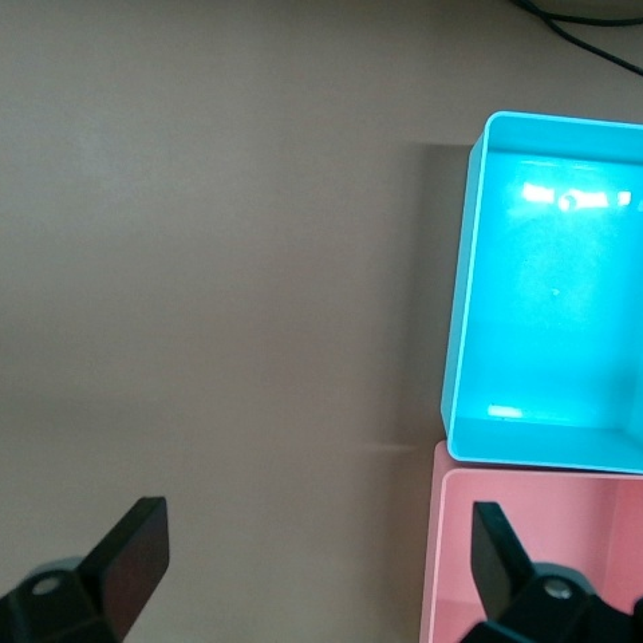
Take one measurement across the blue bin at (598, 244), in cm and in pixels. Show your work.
Real size ≈ 32.2 cm
Opposite edges: (575, 466), (614, 123)
Size in the image = sqrt((614 - 575)^2 + (466 - 123)^2) = 345 px
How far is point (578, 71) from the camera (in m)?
0.545
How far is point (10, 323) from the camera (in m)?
0.572
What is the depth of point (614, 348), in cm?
59.0
